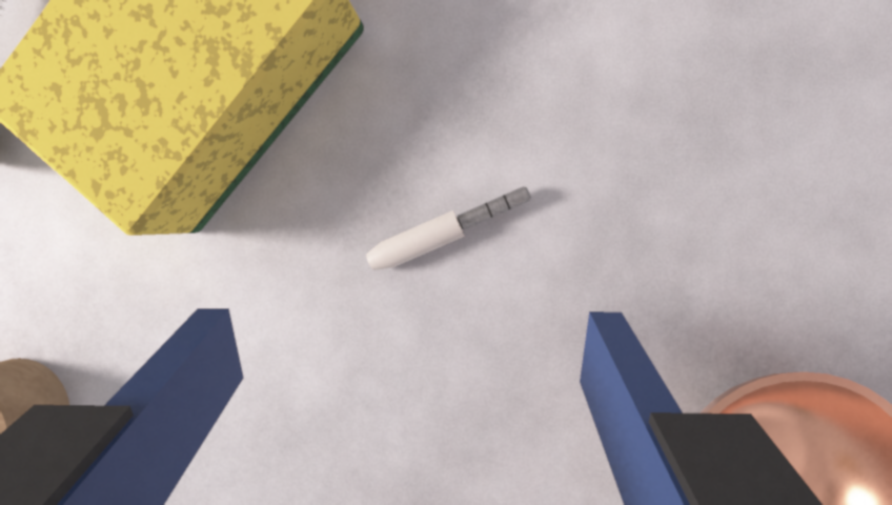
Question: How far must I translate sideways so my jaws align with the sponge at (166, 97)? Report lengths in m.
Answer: left 0.084

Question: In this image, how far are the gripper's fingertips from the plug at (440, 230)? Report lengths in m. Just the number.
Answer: 0.063

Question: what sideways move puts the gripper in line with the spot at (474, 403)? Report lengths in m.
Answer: right 0.021

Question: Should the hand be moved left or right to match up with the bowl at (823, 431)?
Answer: right

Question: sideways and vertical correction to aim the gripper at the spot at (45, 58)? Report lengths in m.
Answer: left 0.127, up 0.071

